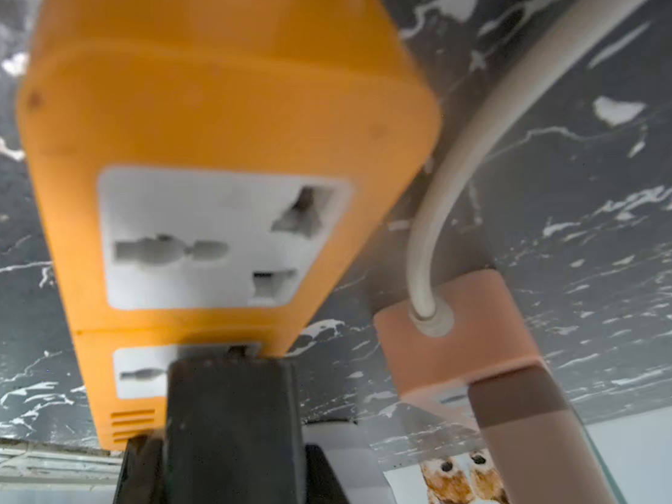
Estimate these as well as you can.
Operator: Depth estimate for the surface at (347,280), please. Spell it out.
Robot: fifteen centimetres
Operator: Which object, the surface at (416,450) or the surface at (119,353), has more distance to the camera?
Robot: the surface at (416,450)
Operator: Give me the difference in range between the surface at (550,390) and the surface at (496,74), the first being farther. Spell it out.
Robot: six centimetres
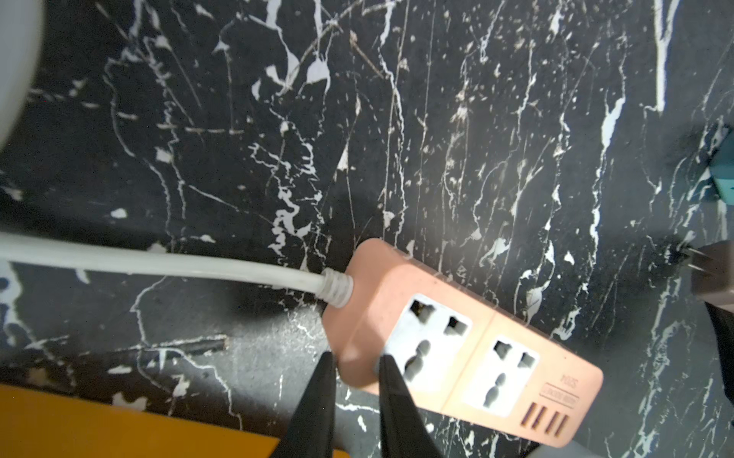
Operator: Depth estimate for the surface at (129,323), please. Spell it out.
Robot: ten centimetres
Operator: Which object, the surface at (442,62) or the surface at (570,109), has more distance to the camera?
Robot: the surface at (570,109)
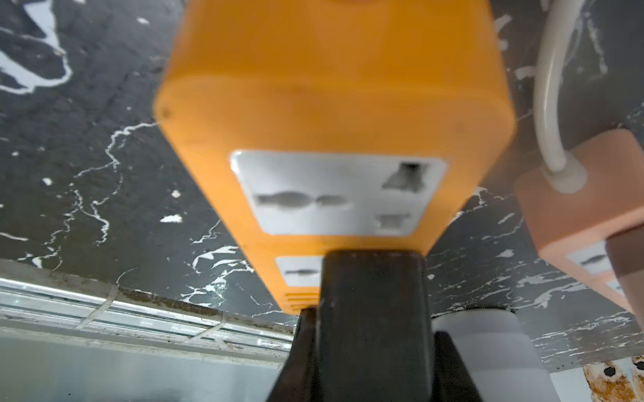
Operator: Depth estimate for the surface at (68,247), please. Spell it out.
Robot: nineteen centimetres
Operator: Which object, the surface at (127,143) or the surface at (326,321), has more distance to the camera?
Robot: the surface at (127,143)
